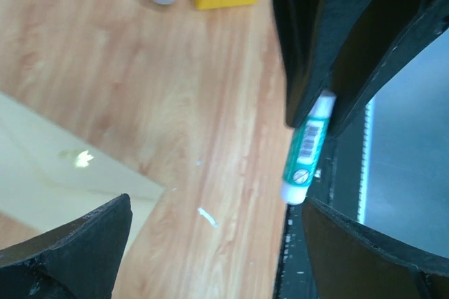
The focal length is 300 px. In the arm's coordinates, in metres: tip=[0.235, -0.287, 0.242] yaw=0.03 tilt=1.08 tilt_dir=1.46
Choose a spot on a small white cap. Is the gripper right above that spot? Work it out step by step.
Small white cap: at (294, 193)
Going straight down, the gripper lands at: (167, 212)
Offset right in the picture ≈ 0.061 m
Offset up in the picture ≈ 0.009 m
Picture right, in the arm's axes = (cos(yaw), sin(yaw)) = (cos(0.03), sin(0.03)) = (1.000, 0.030)
Picture up, in the arm's axes = (-sin(yaw), cos(yaw)) = (-0.030, 1.000)
Move = offset right * picture right + offset up * picture up = 0.061 * (1.000, 0.030) + 0.009 * (-0.030, 1.000) = (0.061, 0.011) m
Goal = tip + move = (0.235, -0.287) + (0.061, 0.011) = (0.296, -0.276) m
Length of the move = sqrt(0.061^2 + 0.011^2) = 0.062 m
Lined up (within 0.02 m)? 0.062 >= 0.02, so no
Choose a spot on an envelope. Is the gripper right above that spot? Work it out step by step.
Envelope: at (12, 160)
Going straight down, the gripper lands at: (167, 212)
Offset right in the picture ≈ -0.173 m
Offset up in the picture ≈ 0.052 m
Picture right, in the arm's axes = (cos(yaw), sin(yaw)) = (cos(0.03), sin(0.03)) = (1.000, 0.030)
Picture up, in the arm's axes = (-sin(yaw), cos(yaw)) = (-0.030, 1.000)
Move = offset right * picture right + offset up * picture up = -0.173 * (1.000, 0.030) + 0.052 * (-0.030, 1.000) = (-0.175, 0.047) m
Goal = tip + move = (0.235, -0.287) + (-0.175, 0.047) = (0.060, -0.240) m
Length of the move = sqrt((-0.175)^2 + 0.047^2) = 0.181 m
Lined up (within 0.02 m)? 0.181 >= 0.02, so no
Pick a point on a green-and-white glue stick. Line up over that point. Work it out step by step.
Green-and-white glue stick: at (305, 141)
Going straight down, the gripper lands at: (167, 212)
Offset right in the picture ≈ 0.058 m
Offset up in the picture ≈ 0.038 m
Picture right, in the arm's axes = (cos(yaw), sin(yaw)) = (cos(0.03), sin(0.03)) = (1.000, 0.030)
Picture up, in the arm's axes = (-sin(yaw), cos(yaw)) = (-0.030, 1.000)
Move = offset right * picture right + offset up * picture up = 0.058 * (1.000, 0.030) + 0.038 * (-0.030, 1.000) = (0.057, 0.040) m
Goal = tip + move = (0.235, -0.287) + (0.057, 0.040) = (0.292, -0.247) m
Length of the move = sqrt(0.057^2 + 0.040^2) = 0.070 m
Lined up before moving (within 0.02 m)? 0.070 >= 0.02, so no
